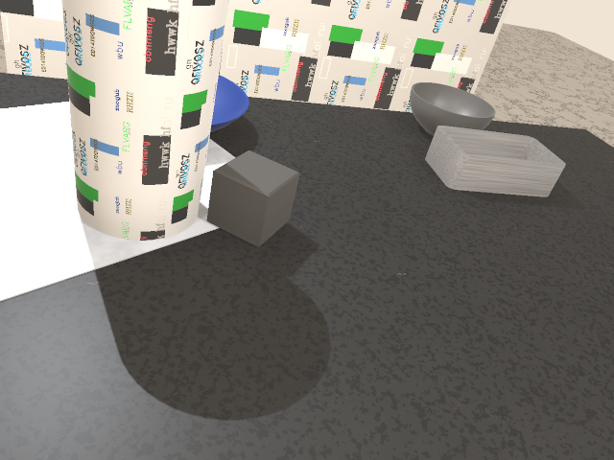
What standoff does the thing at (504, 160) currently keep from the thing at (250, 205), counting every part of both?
19 centimetres

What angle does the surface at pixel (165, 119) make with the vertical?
1°

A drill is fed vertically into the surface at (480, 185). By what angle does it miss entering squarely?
90°

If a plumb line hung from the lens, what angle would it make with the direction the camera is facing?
56°

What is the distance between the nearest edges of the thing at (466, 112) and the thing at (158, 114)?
29 centimetres

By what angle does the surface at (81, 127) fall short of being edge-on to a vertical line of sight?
2°

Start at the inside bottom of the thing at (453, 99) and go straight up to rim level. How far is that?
4 centimetres

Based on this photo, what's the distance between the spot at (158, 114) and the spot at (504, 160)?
34 centimetres

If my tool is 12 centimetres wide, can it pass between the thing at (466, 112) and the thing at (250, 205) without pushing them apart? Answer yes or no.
yes

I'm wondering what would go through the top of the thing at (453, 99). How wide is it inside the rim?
9 centimetres

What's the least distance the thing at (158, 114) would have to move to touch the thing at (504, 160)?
25 centimetres

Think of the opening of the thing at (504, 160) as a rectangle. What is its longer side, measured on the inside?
11 centimetres

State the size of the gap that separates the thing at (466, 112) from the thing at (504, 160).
2 centimetres

